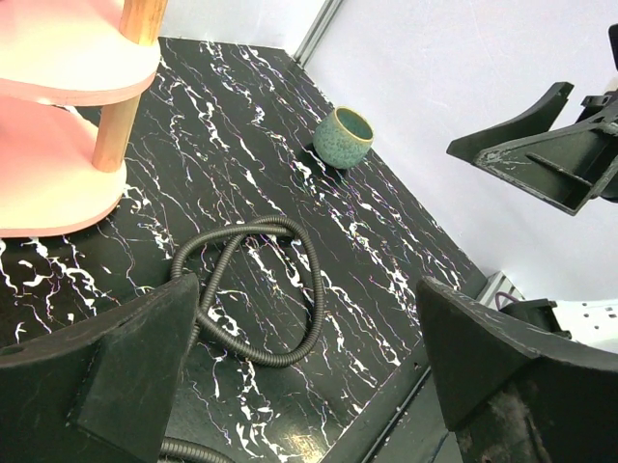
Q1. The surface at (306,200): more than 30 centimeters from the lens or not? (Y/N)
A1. Y

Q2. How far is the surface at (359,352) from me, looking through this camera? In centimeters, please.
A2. approximately 50.6 centimeters

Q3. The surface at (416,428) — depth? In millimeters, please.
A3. approximately 479 millimeters

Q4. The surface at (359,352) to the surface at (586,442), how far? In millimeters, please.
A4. approximately 455 millimeters

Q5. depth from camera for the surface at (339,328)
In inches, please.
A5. approximately 20.1 inches

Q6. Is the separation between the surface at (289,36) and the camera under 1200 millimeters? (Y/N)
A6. Y

